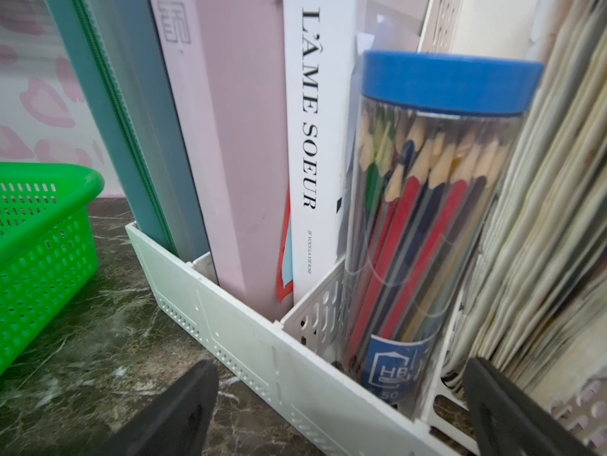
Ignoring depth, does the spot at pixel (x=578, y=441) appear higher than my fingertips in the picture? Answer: no
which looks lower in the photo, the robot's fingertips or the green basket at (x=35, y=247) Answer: the robot's fingertips
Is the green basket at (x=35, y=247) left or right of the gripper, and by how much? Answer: 23.2 cm left
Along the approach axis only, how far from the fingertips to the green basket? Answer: around 10.3 cm
